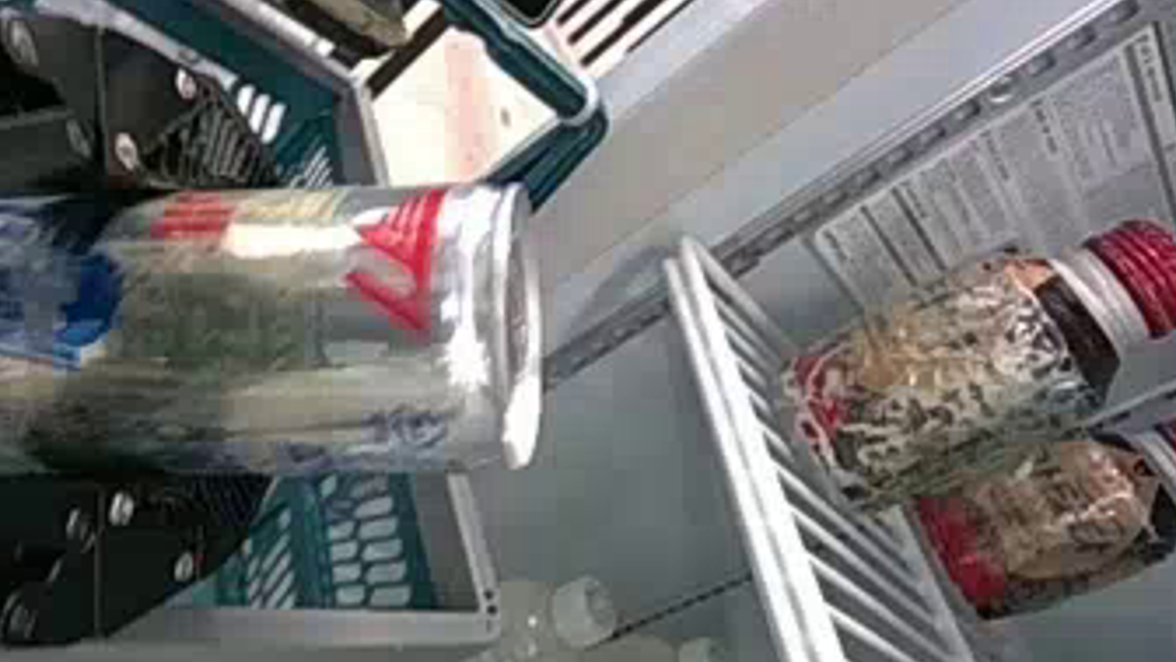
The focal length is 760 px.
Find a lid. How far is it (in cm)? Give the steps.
Pixel: (582, 614)
Endpoints: (584, 579), (584, 646)
Apparent size = 646 - 579 = 67 px
Physical size ≈ 3.0 cm
Depth = focal length * physical size / apparent size = 760 * 3.0 / 67 = 34.0 cm
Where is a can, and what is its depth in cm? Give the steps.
Pixel: (281, 331)
Endpoints: (217, 194), (217, 471)
Apparent size = 471 - 194 = 277 px
Physical size ≈ 5.0 cm
Depth = focal length * physical size / apparent size = 760 * 5.0 / 277 = 13.7 cm
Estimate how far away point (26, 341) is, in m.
0.13
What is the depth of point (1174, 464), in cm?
32.5
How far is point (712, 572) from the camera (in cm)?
51.6
